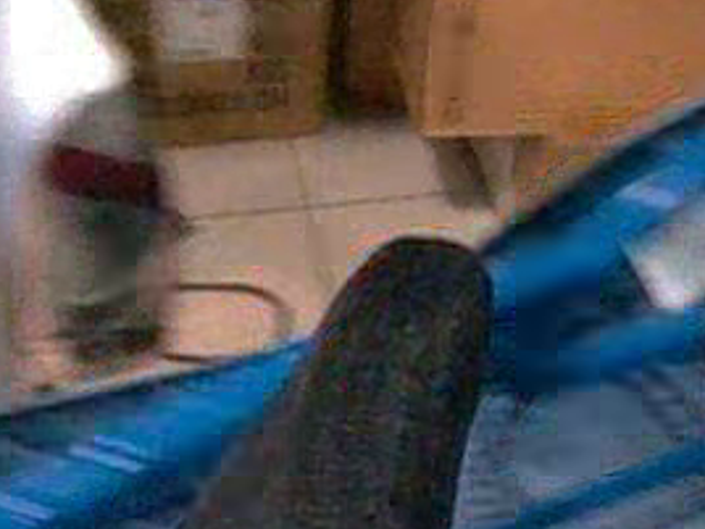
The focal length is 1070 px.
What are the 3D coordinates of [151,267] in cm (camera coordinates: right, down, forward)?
(-7.2, 0.0, 40.9)

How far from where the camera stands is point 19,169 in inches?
15.22

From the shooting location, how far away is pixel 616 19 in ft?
3.082

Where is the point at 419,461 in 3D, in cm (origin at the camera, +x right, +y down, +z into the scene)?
(0.4, 1.2, 6.9)

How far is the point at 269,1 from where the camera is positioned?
45.26 inches

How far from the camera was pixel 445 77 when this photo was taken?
3.220 ft

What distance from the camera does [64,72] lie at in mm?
362

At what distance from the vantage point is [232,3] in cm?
114.4

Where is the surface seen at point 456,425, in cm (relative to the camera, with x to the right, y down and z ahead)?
(0.7, 1.1, 7.4)

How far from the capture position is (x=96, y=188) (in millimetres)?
385

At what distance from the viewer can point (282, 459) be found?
0.068 metres

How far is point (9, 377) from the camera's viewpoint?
0.480 m
